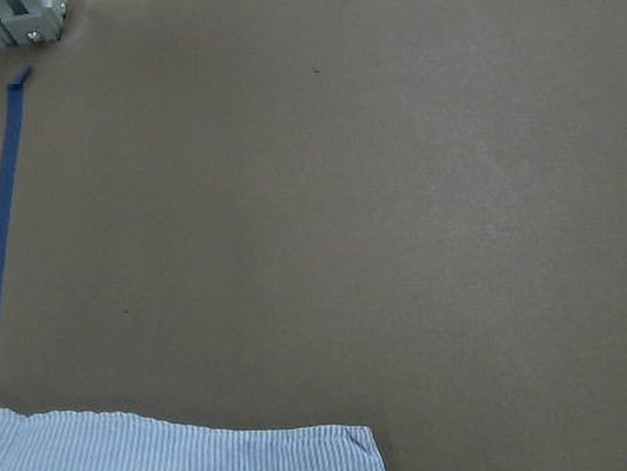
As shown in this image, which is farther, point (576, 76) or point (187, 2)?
point (187, 2)

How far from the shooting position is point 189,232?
35.0cm

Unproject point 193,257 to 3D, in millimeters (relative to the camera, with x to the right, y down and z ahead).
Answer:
(-64, 12, 343)

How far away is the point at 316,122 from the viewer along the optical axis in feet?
1.218

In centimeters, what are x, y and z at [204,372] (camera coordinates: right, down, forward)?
(-5.3, 6.7, 31.5)

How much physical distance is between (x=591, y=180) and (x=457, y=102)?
84mm

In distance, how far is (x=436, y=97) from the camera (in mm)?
369

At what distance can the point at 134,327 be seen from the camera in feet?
1.082

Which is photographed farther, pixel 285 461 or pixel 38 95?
pixel 38 95

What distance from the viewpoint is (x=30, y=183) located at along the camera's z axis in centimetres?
37.7

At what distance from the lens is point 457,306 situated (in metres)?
0.313

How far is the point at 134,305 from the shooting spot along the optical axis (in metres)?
0.335

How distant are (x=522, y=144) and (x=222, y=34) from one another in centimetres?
19.5

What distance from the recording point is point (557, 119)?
1.155ft

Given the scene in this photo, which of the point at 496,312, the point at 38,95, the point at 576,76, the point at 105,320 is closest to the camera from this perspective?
the point at 496,312

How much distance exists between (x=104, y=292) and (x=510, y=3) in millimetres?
288

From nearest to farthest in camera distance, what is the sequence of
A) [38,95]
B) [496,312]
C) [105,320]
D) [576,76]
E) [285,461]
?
[285,461]
[496,312]
[105,320]
[576,76]
[38,95]

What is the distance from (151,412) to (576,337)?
205 millimetres

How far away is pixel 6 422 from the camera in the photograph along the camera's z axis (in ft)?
1.029

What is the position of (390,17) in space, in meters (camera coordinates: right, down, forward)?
(0.047, -0.132, 0.398)

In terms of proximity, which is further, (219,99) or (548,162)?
(219,99)

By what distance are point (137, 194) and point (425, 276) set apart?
166 millimetres

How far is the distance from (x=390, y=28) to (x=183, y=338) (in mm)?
220
